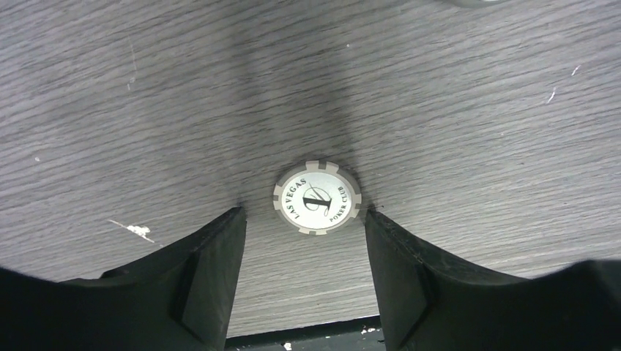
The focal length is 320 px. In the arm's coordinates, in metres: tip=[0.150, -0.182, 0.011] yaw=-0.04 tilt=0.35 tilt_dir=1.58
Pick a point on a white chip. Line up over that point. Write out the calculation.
White chip: at (318, 197)
Where the gripper would land: (303, 215)
Gap right in the image: about 0.007 m
Gap up in the image: about 0.012 m
Image right, in the arm's axes = (cos(yaw), sin(yaw)) = (cos(-0.04), sin(-0.04)) = (0.999, -0.040)
Image up, in the arm's axes = (-sin(yaw), cos(yaw)) = (0.040, 0.999)
Move = gap right * image right + gap up * image up = 0.007 * (0.999, -0.040) + 0.012 * (0.040, 0.999) = (0.007, 0.012) m
Target = tip + move = (0.150, -0.182) + (0.007, 0.012) = (0.157, -0.170) m
Length of the move = sqrt(0.007^2 + 0.012^2) = 0.014 m
Lined up before moving (within 0.02 m)? 0.014 < 0.02, so yes
